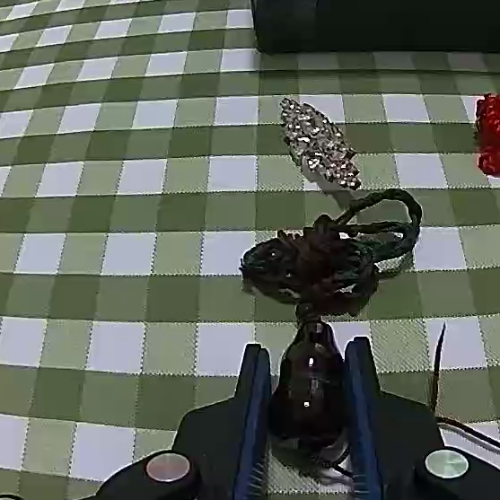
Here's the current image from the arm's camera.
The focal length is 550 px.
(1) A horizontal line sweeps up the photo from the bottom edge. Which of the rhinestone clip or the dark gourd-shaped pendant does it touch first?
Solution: the dark gourd-shaped pendant
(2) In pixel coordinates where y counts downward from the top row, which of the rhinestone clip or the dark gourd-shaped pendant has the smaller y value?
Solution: the rhinestone clip
